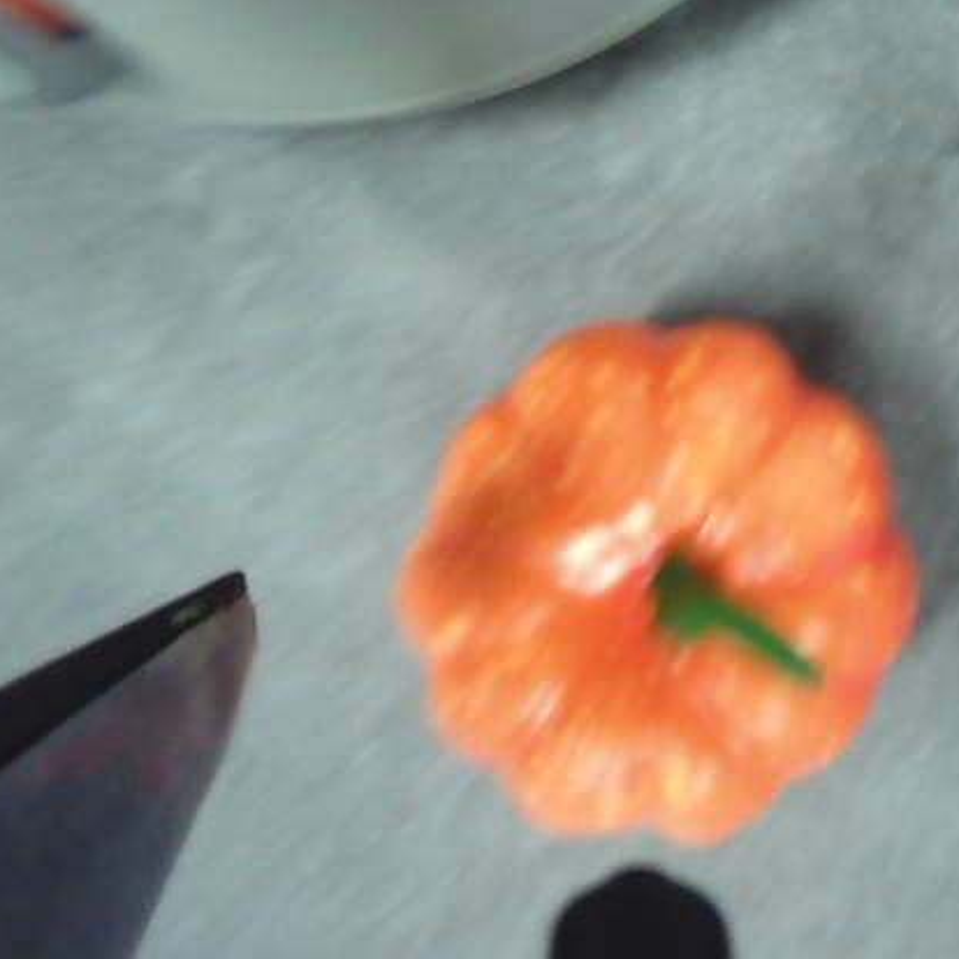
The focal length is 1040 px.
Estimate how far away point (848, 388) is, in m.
0.20
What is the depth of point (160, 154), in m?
0.23
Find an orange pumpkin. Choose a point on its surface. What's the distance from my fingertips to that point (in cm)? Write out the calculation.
Where the fingertips would meet: at (622, 601), depth ≈ 13.4 cm
Orange pumpkin: at (659, 587), depth ≈ 15.7 cm
Ahead = object depth - fingertip depth = 15.7 - 13.4 = 2.3 cm
Right of the fingertips ≈ 0.6 cm
Down from the fingertips ≈ 0.2 cm
Straight-line distance = √(ahead² + right² + down²) = √(2.3² + 0.6² + 0.2²) = 2.4 cm
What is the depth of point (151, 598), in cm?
22.0
